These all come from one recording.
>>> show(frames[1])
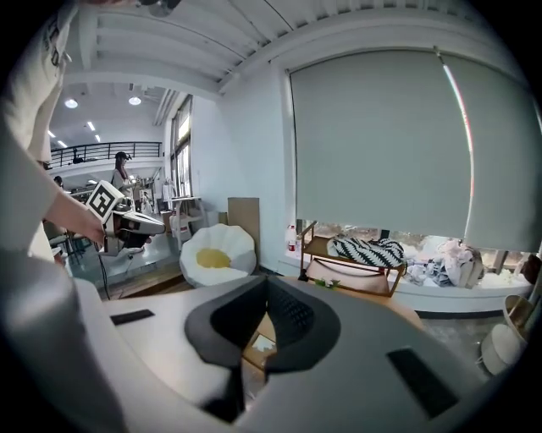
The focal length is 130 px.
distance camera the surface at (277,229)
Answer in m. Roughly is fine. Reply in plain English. Its depth is about 1.4 metres.
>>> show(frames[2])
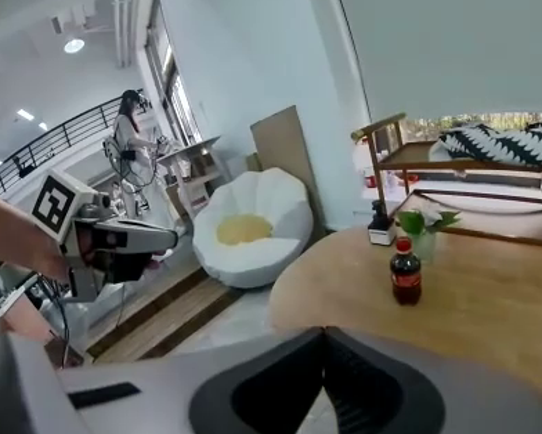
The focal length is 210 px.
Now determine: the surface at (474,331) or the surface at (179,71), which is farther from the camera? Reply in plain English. The surface at (179,71) is further away.
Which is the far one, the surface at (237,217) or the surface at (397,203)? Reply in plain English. The surface at (237,217) lies farther out.
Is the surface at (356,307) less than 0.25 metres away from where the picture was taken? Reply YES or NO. NO
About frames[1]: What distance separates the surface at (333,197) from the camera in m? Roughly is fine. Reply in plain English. 1.2 metres or so.
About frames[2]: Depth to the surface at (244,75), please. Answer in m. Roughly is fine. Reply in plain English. Roughly 1.5 metres from the viewpoint.
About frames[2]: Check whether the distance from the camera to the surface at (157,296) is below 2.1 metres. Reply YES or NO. YES
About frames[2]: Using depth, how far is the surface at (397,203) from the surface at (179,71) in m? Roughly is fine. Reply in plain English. The distance is about 3.1 metres.
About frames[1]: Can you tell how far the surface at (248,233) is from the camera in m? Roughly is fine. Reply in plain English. I'd estimate 1.6 metres.
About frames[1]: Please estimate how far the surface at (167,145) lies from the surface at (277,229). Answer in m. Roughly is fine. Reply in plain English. Approximately 5.9 metres.
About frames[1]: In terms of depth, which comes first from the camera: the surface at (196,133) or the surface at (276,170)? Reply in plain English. The surface at (276,170).
